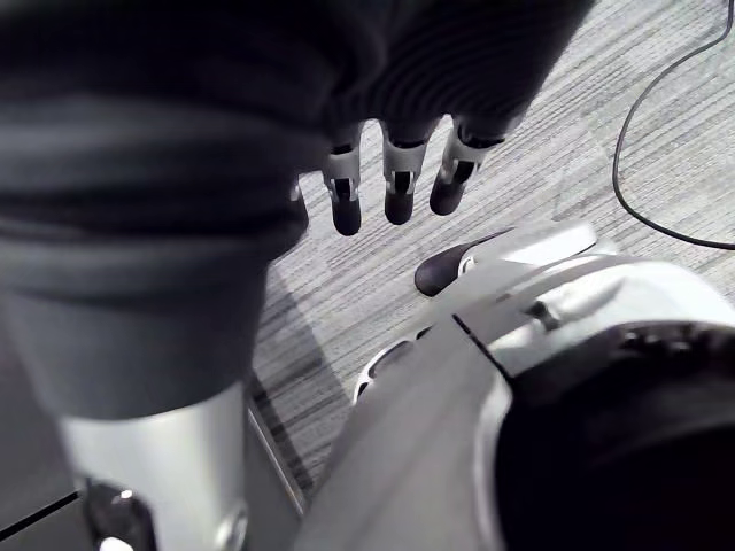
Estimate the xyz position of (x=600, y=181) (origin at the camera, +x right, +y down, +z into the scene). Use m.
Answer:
(0.375, -0.164, 0.543)

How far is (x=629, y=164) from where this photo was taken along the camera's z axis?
1.740 feet

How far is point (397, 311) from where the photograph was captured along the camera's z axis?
634 mm

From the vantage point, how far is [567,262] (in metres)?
0.168

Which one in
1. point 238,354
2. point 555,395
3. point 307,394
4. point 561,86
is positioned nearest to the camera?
point 238,354

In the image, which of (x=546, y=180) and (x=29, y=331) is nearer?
(x=29, y=331)

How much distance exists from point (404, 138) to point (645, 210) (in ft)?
1.967

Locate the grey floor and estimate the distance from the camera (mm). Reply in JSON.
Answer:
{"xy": [596, 150], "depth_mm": 541}

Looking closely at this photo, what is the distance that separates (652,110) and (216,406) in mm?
711

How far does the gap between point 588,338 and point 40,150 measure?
0.132 meters

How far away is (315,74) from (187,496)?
0.086 metres

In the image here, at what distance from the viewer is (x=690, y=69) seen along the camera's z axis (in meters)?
0.501

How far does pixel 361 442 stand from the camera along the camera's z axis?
0.371 feet

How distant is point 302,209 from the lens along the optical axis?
0.254 ft

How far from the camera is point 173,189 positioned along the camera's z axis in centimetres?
4.3

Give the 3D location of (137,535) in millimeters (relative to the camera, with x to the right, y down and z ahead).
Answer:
(-40, 45, 62)

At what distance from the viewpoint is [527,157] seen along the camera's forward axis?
567 mm

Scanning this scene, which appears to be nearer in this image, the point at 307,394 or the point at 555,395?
the point at 555,395
